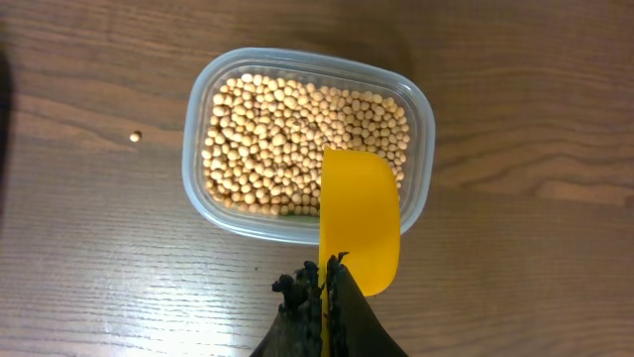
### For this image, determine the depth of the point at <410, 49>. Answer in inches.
11.2

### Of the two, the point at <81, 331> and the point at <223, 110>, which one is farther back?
point at <81, 331>

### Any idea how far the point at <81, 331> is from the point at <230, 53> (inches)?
10.0

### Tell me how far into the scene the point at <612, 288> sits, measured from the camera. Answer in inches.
12.9

